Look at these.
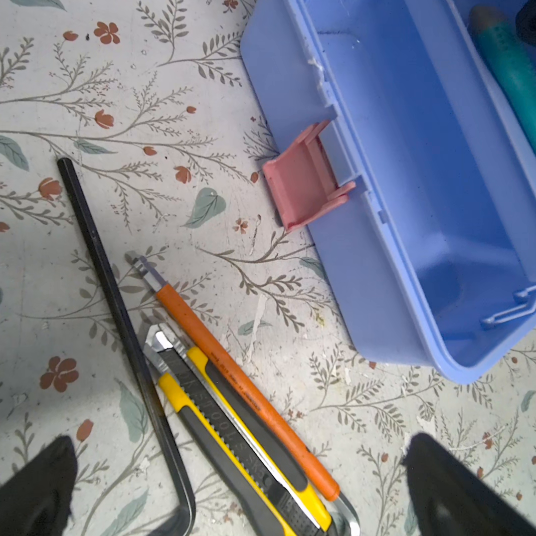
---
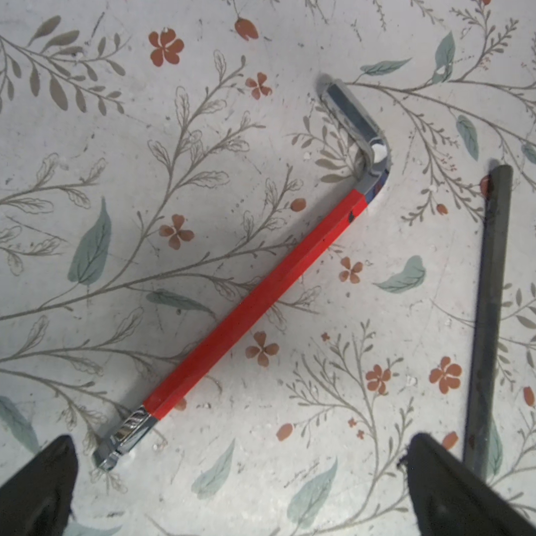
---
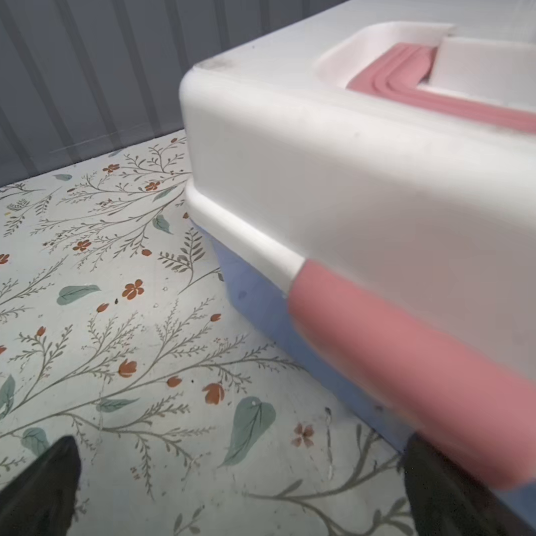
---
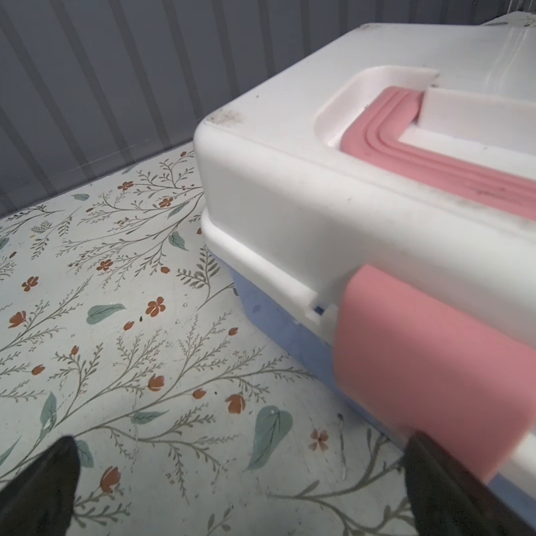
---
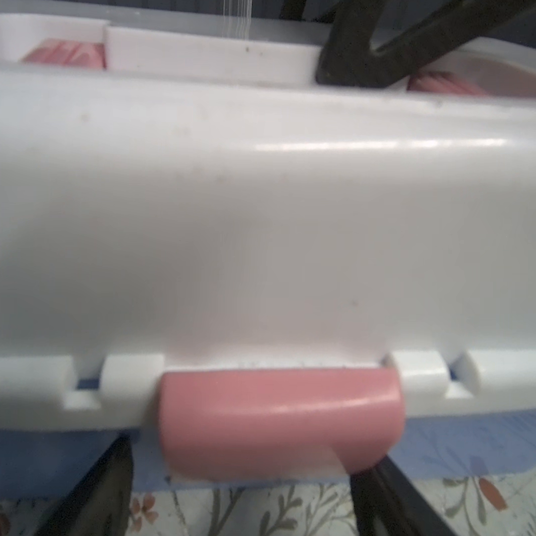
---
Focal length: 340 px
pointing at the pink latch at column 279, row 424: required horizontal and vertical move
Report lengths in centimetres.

Right: 0.8 cm; up: 3.3 cm.

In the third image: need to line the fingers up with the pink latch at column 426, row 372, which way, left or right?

Right.

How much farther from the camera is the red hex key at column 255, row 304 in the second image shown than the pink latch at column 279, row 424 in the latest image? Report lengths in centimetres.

7.9 cm.

